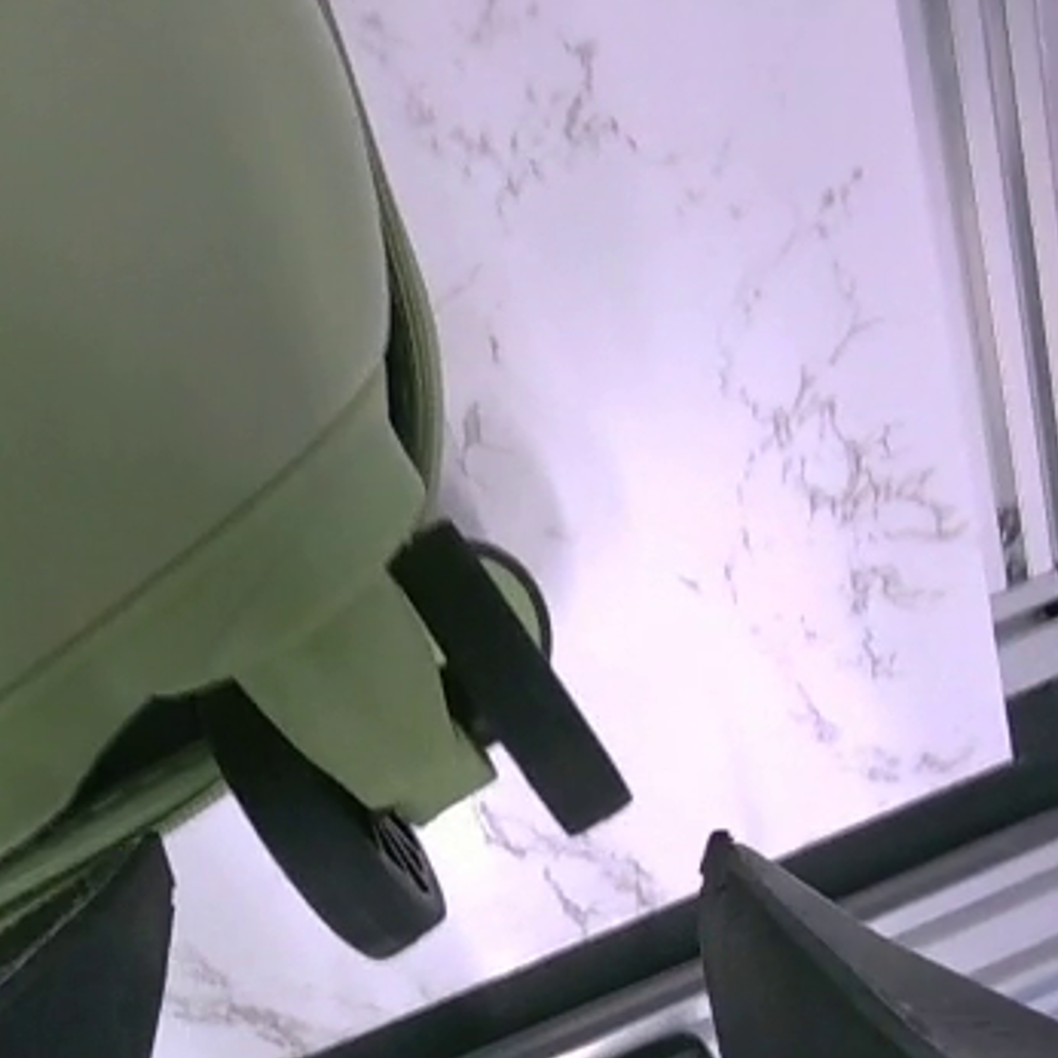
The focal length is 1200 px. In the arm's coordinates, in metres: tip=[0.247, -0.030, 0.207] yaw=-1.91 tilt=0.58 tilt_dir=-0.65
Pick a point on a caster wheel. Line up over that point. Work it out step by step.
Caster wheel: at (503, 686)
Going straight down, the gripper lands at: (404, 813)
Gap right in the picture ≈ 0.015 m
Gap up in the picture ≈ 0.017 m
Picture right, in the arm's axes = (cos(yaw), sin(yaw)) = (cos(-1.91), sin(-1.91)) = (-0.333, -0.943)
Picture up, in the arm's axes = (-sin(yaw), cos(yaw)) = (0.943, -0.333)
Move = gap right · picture right + gap up · picture up = 0.015 · (-0.333, -0.943) + 0.017 · (0.943, -0.333) = (0.011, -0.020) m
Target = tip + move = (0.247, -0.030) + (0.011, -0.020) = (0.258, -0.050) m
Length of the move = √(0.011² + (-0.020)²) = 0.023 m
Lined up already (within 0.02 m)? 0.023 ≥ 0.02, so no
